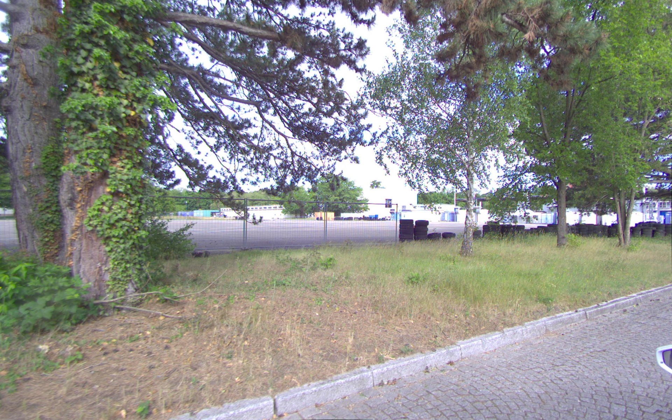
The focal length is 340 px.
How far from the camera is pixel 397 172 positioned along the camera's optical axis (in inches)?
515

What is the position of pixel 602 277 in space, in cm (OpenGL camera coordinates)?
(557, -132, -729)

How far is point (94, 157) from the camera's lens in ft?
12.0

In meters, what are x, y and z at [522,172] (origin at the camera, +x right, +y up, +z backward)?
(8.48, 1.77, -15.89)

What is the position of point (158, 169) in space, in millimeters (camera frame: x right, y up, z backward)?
(-6061, 1399, -11614)

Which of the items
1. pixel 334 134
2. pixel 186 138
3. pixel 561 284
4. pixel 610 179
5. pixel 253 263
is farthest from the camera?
pixel 610 179

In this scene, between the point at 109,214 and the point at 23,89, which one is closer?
the point at 109,214

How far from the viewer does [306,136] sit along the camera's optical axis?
12.1 m

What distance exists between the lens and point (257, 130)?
394 inches

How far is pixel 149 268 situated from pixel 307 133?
24.2 ft

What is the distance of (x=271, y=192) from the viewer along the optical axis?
12345mm

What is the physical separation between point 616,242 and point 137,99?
17.6m

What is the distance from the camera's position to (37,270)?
3526mm

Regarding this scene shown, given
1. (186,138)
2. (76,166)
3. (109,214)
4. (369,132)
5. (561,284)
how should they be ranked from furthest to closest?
(186,138) → (369,132) → (561,284) → (109,214) → (76,166)

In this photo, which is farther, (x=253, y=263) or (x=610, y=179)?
(x=610, y=179)

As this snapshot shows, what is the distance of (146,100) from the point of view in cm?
383

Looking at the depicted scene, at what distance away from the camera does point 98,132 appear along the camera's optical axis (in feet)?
12.0

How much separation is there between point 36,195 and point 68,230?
214cm

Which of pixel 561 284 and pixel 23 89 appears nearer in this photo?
pixel 23 89

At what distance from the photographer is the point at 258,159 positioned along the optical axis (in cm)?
1066

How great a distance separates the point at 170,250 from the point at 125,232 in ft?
20.7

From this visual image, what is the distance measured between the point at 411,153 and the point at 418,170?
68 centimetres

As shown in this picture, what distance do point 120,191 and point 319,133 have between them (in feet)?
24.9
